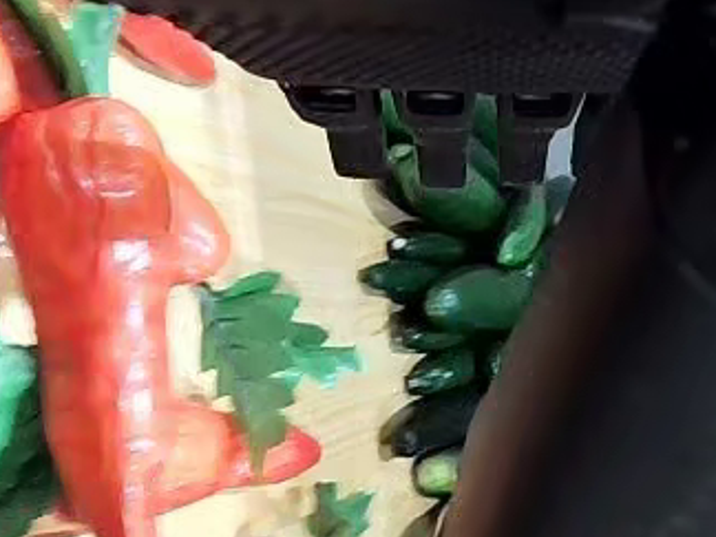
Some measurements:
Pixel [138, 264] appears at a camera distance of 20.1 cm.
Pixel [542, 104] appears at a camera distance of 13.6 cm.
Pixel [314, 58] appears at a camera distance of 8.8 cm.
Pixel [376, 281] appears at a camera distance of 43.0 cm.
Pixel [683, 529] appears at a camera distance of 5.8 cm.
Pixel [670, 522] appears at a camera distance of 5.8 cm.
